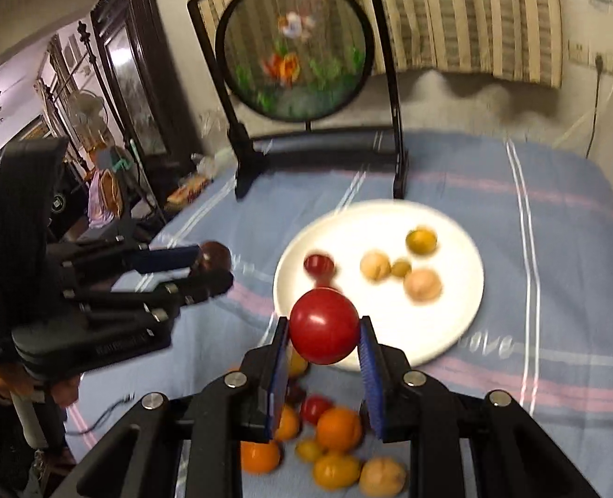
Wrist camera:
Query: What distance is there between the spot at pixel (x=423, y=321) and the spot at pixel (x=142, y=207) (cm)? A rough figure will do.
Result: 233 cm
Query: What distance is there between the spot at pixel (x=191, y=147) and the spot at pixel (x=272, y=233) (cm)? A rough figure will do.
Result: 135 cm
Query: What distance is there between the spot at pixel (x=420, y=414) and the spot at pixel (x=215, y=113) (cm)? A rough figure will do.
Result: 164 cm
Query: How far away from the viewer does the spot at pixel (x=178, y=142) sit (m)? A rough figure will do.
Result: 1.46 m
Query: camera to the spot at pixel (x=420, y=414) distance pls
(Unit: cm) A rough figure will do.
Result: 6 cm
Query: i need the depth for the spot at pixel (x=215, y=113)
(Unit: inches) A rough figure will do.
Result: 55 in
